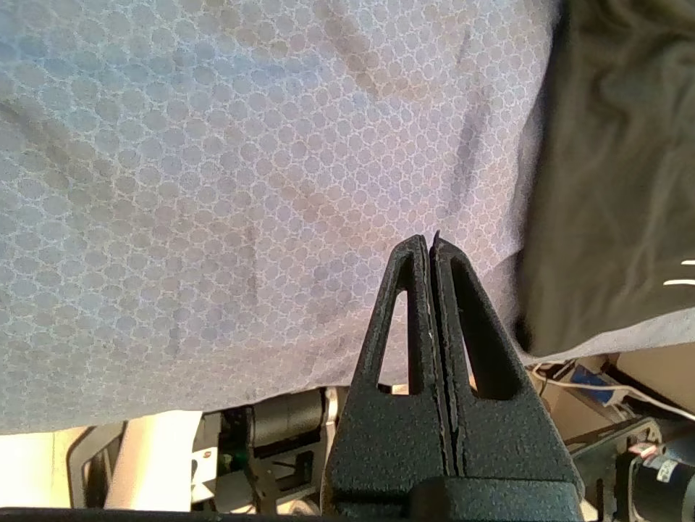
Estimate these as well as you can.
Could you estimate how far the garment at [646, 180] is from the camera? Reply in plain English. -> Depth: 0.269 m.
how far apart the point at [174, 115] and the garment at [646, 180]
Reply in plain English. -> I'd say 0.260 m.
Roughly how far is the point at [229, 120] from the point at [249, 459] in the actual scene? Reply in plain English. -> I get 0.666 m.
Give the depth of the point at [249, 459] relative to the camera. Reply in plain English. -> I'd estimate 0.724 m.
What distance is the point at [174, 115] from the camera at? Reply in plain English. -> I'd estimate 0.160 m.
